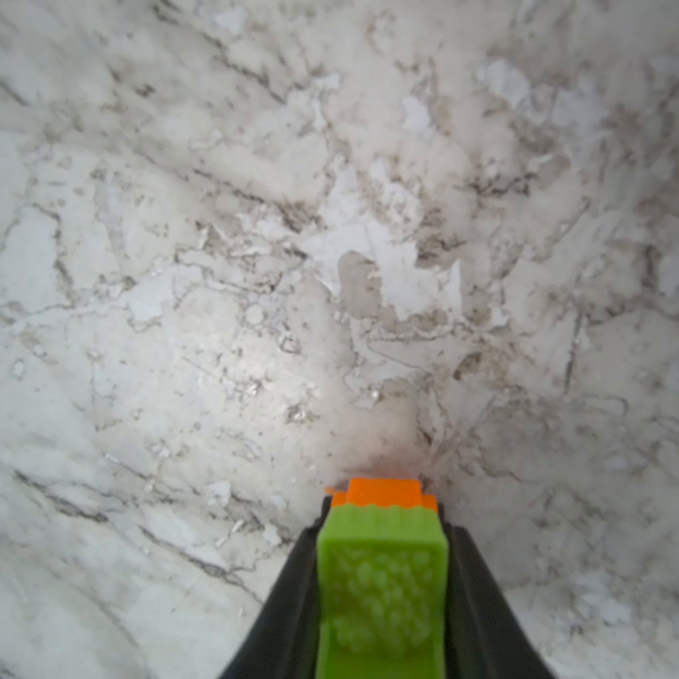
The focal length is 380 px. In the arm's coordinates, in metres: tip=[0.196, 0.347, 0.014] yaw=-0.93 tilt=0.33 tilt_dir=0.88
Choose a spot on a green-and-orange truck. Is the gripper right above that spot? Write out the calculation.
Green-and-orange truck: pixel (381, 564)
Where the gripper would land: (376, 554)
Offset right in the image ~ 0.002 m
Offset up in the image ~ 0.010 m, ignoring height (the point only appears below the landing spot because of the viewpoint)
Image right, in the arm's axes = (cos(yaw), sin(yaw)) = (cos(-0.93), sin(-0.93)) = (0.598, -0.802)
Image up, in the arm's axes = (-sin(yaw), cos(yaw)) = (0.802, 0.598)
Move = offset right * image right + offset up * image up = 0.002 * (0.598, -0.802) + 0.010 * (0.802, 0.598) = (0.009, 0.004) m
New position = tip + move = (0.196, 0.347) + (0.009, 0.004) = (0.205, 0.351) m
Distance to move = sqrt(0.009**2 + 0.004**2) = 0.010 m
Lined up (within 0.02 m)? 0.010 < 0.02, so yes
